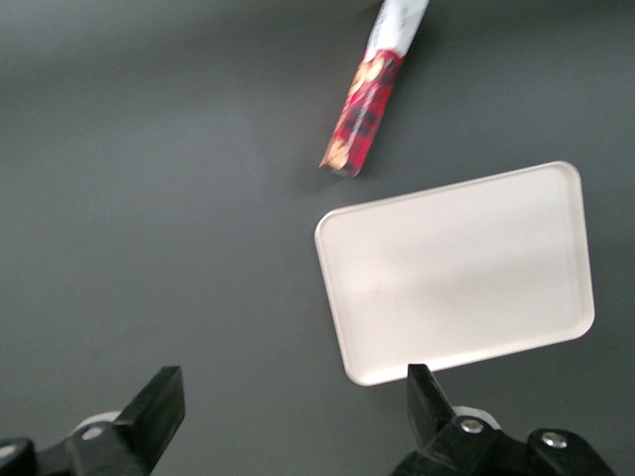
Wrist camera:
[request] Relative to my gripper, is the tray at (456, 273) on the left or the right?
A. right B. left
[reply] A. right
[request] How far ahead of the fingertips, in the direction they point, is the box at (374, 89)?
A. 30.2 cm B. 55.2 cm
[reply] A. 30.2 cm
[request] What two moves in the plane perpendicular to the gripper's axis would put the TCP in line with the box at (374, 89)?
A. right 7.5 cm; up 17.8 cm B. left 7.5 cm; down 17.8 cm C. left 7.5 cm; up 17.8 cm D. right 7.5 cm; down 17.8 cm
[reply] A. right 7.5 cm; up 17.8 cm
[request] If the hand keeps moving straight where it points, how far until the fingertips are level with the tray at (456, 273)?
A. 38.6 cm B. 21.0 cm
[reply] A. 38.6 cm
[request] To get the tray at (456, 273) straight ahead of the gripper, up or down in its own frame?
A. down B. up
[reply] A. down
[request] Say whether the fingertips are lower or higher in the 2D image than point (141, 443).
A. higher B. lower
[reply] A. higher
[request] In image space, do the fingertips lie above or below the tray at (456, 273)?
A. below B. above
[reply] A. below
